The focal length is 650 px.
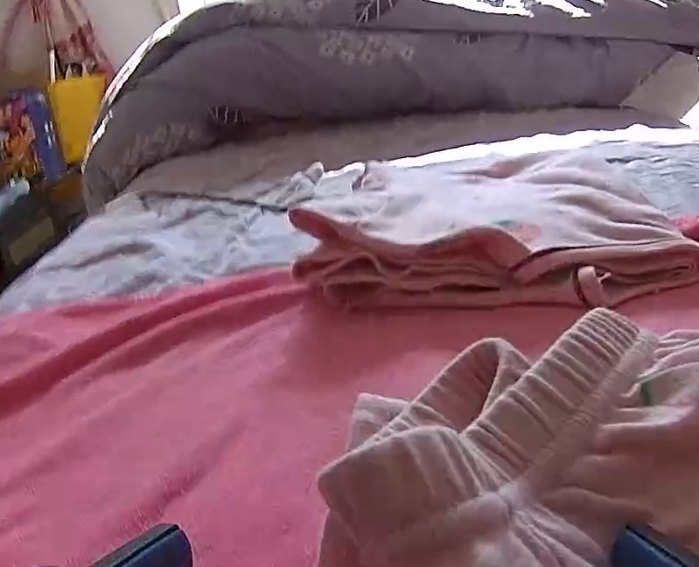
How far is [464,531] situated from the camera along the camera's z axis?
121mm

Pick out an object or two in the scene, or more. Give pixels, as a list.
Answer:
- folded pink garment (489, 239)

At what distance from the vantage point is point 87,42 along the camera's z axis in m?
2.25

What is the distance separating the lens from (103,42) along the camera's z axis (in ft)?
7.41

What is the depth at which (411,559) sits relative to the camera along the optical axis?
0.398 feet

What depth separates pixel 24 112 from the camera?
2028 millimetres

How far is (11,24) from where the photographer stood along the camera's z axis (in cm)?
210.1

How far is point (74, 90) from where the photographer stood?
2.20 metres

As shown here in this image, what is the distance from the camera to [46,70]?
2173 millimetres
